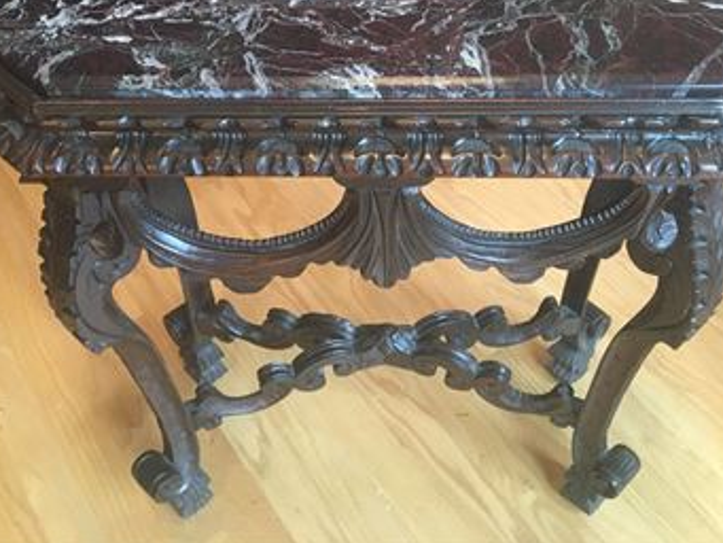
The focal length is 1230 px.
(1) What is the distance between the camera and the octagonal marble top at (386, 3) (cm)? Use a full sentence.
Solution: Relative to the camera, the octagonal marble top at (386, 3) sits at a depth of 106.1 cm.
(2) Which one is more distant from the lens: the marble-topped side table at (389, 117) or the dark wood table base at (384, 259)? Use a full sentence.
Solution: Checking the marble-topped side table at (389, 117) against the dark wood table base at (384, 259), the farther from the camera turns out to be the dark wood table base.
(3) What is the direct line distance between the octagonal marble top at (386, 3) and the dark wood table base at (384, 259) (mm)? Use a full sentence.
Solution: In the real scene, the octagonal marble top at (386, 3) and the dark wood table base at (384, 259) are separated by 237 mm, point to point.
